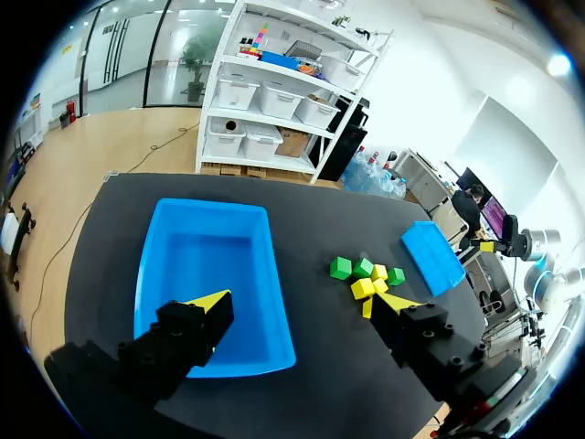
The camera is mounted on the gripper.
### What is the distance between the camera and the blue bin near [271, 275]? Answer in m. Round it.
0.23 metres.

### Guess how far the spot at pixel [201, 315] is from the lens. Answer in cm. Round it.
7 centimetres.

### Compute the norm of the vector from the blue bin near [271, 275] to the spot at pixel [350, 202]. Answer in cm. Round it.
39 centimetres.

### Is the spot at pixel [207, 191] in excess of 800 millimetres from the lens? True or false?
False.

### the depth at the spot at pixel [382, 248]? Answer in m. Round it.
0.47 metres.

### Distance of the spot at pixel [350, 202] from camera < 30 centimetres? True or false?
False.

